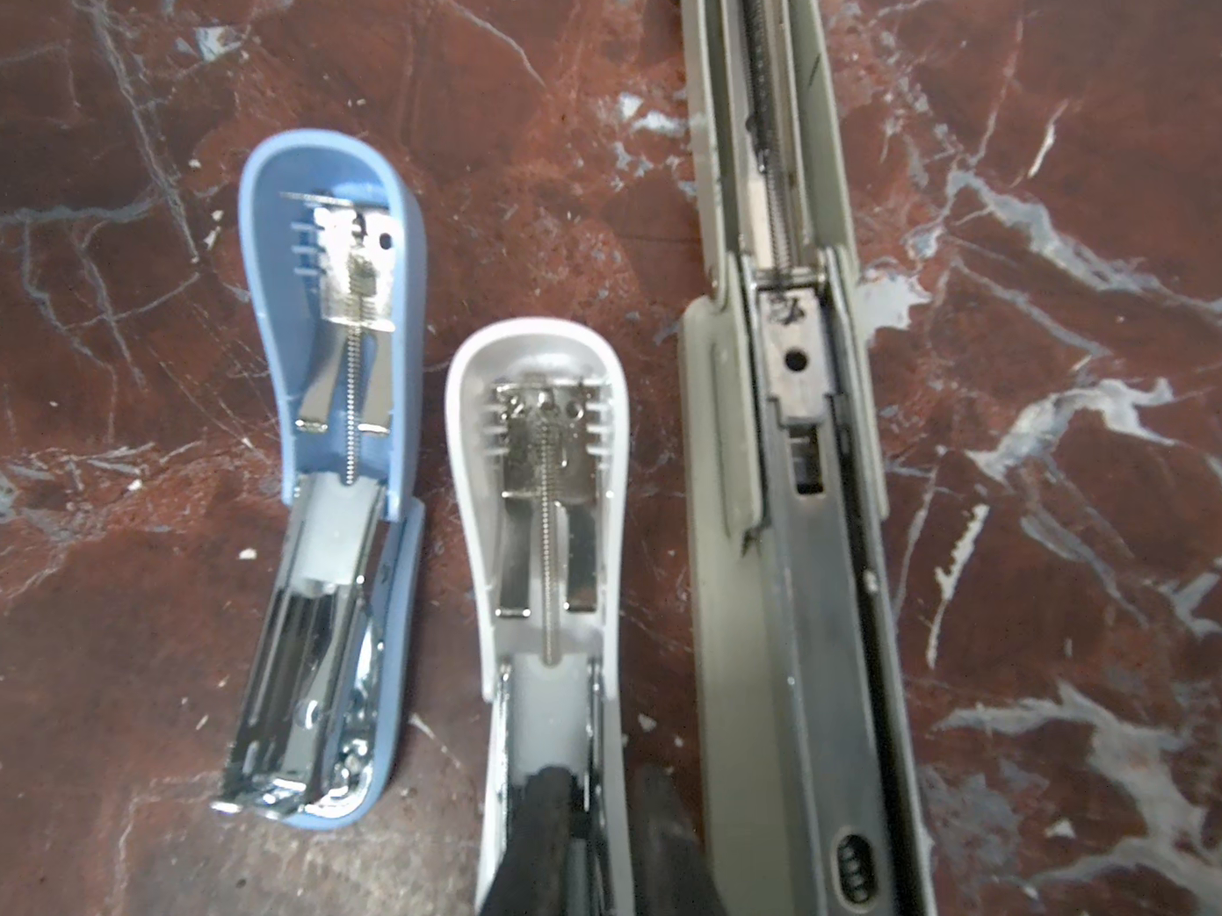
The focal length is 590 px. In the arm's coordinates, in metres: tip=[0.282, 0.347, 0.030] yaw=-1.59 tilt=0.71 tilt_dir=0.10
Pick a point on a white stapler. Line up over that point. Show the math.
White stapler: pixel (547, 490)
Spot straight below the gripper: (586, 795)
Offset right in the image ≈ -0.006 m
Offset up in the image ≈ 0.045 m
Image right, in the arm's axes = (cos(yaw), sin(yaw)) = (cos(-1.59), sin(-1.59)) = (-0.019, -1.000)
Image up, in the arm's axes = (-sin(yaw), cos(yaw)) = (1.000, -0.019)
Move = offset right × image right + offset up × image up = -0.006 × (-0.019, -1.000) + 0.045 × (1.000, -0.019) = (0.045, 0.005) m
Target = tip + move = (0.282, 0.347) + (0.045, 0.005) = (0.327, 0.352) m
Length of the move = √(0.045² + 0.005²) = 0.045 m
Lined up before the move (within 0.02 m)? 0.045 ≥ 0.02, so no
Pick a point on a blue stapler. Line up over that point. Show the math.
Blue stapler: pixel (328, 472)
Spot straight below the gripper: (586, 795)
Offset right in the image ≈ -0.048 m
Offset up in the image ≈ 0.050 m
Image right, in the arm's axes = (cos(yaw), sin(yaw)) = (cos(-1.59), sin(-1.59)) = (-0.019, -1.000)
Image up, in the arm's axes = (-sin(yaw), cos(yaw)) = (1.000, -0.019)
Move = offset right × image right + offset up × image up = -0.048 × (-0.019, -1.000) + 0.050 × (1.000, -0.019) = (0.051, 0.047) m
Target = tip + move = (0.282, 0.347) + (0.051, 0.047) = (0.333, 0.394) m
Length of the move = √(0.051² + 0.047²) = 0.069 m
Lined up before the move (within 0.02 m)? 0.069 ≥ 0.02, so no
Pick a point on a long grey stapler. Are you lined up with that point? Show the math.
Long grey stapler: pixel (793, 519)
Spot straight below the gripper: (586, 795)
Offset right in the image ≈ 0.034 m
Offset up in the image ≈ 0.040 m
Image right, in the arm's axes = (cos(yaw), sin(yaw)) = (cos(-1.59), sin(-1.59)) = (-0.019, -1.000)
Image up, in the arm's axes = (-sin(yaw), cos(yaw)) = (1.000, -0.019)
Move = offset right × image right + offset up × image up = 0.034 × (-0.019, -1.000) + 0.040 × (1.000, -0.019) = (0.039, -0.035) m
Target = tip + move = (0.282, 0.347) + (0.039, -0.035) = (0.321, 0.312) m
Length of the move = √(0.039² + (-0.035)²) = 0.052 m
Lined up (within 0.02 m)? 0.052 ≥ 0.02, so no
